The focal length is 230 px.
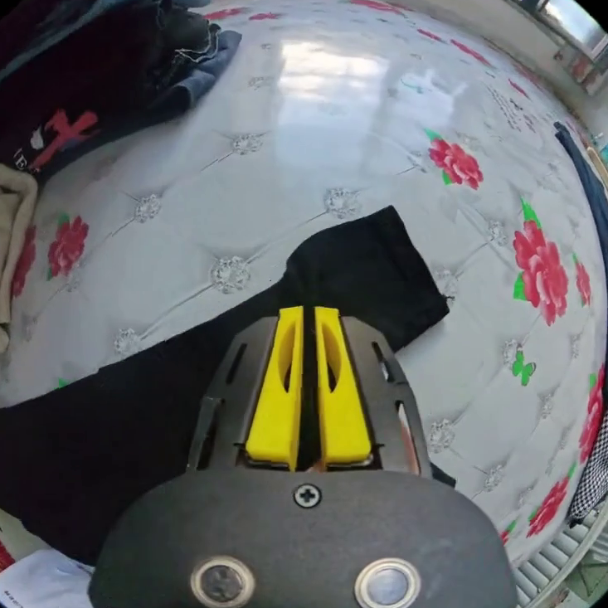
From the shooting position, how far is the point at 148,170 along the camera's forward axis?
0.644 feet

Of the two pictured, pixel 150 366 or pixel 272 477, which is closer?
pixel 272 477

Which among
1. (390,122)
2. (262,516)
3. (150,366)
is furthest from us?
(390,122)

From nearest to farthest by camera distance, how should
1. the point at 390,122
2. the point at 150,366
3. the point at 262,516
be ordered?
the point at 262,516 < the point at 150,366 < the point at 390,122

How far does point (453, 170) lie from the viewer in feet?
0.69

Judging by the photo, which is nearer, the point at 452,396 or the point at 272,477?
the point at 272,477

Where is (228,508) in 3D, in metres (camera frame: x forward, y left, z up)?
(0.038, 0.017, -0.046)

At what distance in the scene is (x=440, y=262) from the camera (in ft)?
0.62

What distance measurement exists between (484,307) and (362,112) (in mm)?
253

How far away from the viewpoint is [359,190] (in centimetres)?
19.8

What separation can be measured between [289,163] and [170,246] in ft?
0.44

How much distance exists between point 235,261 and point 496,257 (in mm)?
260

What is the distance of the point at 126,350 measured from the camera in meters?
0.17

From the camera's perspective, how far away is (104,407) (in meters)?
0.16

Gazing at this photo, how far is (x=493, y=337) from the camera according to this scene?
182 mm

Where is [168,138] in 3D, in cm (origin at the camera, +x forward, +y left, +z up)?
(20.4, 15.4, 19.3)

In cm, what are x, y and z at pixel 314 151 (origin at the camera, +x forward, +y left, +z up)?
(20.4, -1.1, 15.1)

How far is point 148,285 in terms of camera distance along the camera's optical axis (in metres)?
0.18

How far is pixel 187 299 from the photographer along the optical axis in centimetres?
17.6

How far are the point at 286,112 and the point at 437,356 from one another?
29.4cm

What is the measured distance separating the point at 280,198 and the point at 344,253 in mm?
74

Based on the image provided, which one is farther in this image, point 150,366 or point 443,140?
point 443,140

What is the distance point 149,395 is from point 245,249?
14.9 centimetres
